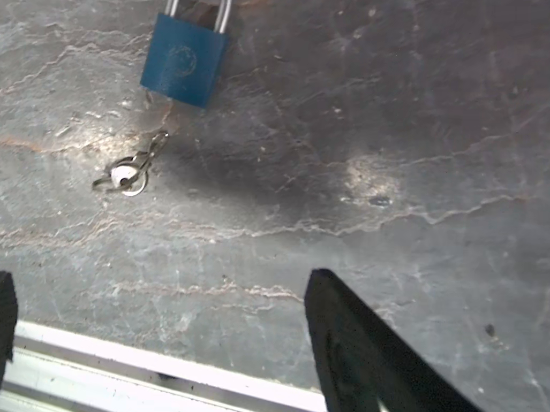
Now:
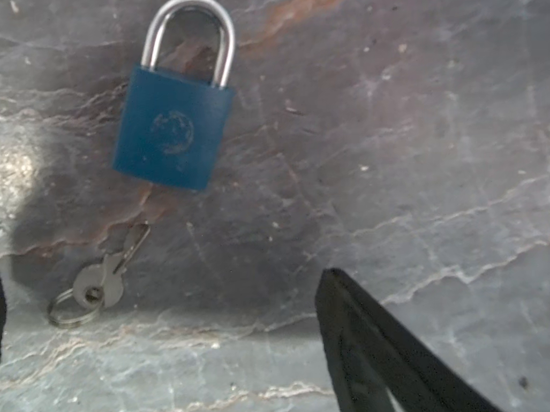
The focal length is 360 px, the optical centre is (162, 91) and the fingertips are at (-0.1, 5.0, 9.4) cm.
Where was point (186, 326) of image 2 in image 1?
[191, 221]
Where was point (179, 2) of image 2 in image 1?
out of view
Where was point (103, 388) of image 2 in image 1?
[128, 260]
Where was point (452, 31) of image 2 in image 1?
[417, 0]
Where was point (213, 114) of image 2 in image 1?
[213, 51]
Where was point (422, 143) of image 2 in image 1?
[389, 93]
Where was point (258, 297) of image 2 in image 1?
[247, 207]
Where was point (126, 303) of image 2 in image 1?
[148, 195]
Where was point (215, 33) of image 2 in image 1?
out of view
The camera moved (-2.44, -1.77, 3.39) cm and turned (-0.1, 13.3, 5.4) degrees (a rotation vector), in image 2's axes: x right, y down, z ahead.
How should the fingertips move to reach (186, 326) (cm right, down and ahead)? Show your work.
In image 1: (191, 221)
Lens distortion: small
Without the rotation = (191, 221) rotated by (0.1, -13.3, -5.4) degrees = (119, 222)
Parallax in y = 222 - 326 = -104 px
Pixels from centre = 222 - 91 = 131 px
Depth = (focal length · move down - pixels from centre · move ahead) / parallax = (360 · (-1.77) - 131 · 3.39) / (-104) = (-637.2 - 444.09) / (-104) = -1081.29 / (-104) = 10.4 cm
Right of the camera ≈ 0.7 cm
Down from the camera ≈ 6.4 cm
From the fingertips = (right, down, depth) - fingertips = (0.7, 6.4, 10.4) - (-0.1, 5.0, 9.4) = (0.8, 1.4, 1.0) cm
Between the fingers? maybe
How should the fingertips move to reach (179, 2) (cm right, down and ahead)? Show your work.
In image 1: out of view, so can't triangulate
Depth by eye ≈ 8.1 cm
Right of the camera = (x - centre x) · depth / focal length = (179 - 162) · 8.1 / 360 = 0.4 cm
Down from the camera = (y - centre y) · depth / focal length = (2 - 91) · 8.1 / 360 = -2.0 cm
From the fingertips = (right, down, depth) - fingertips = (0.4, -2.0, 8.1) - (-0.1, 5.0, 9.4) = (0.5, -7.0, -1.3) cm
Between the fingers? no
